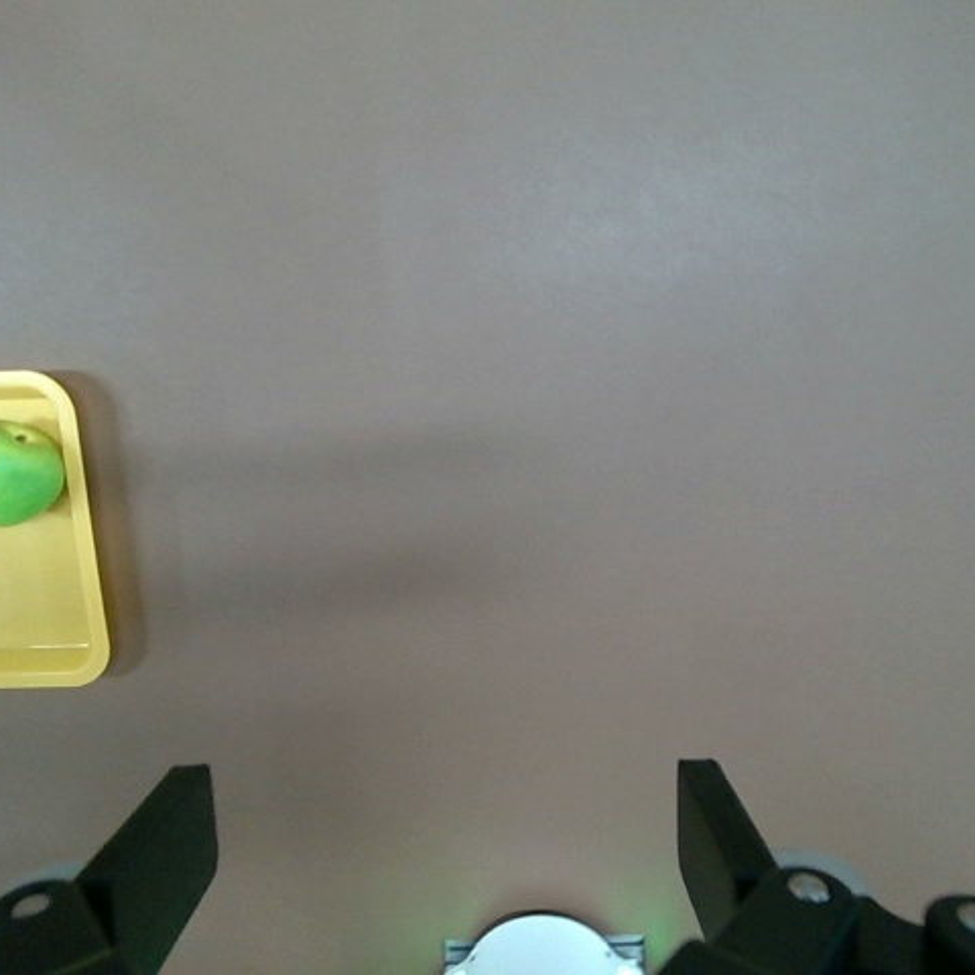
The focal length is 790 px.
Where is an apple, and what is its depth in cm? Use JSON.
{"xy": [3, 468], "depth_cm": 57.3}
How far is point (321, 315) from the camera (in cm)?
60.9
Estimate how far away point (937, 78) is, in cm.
55.7
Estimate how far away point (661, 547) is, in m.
0.64
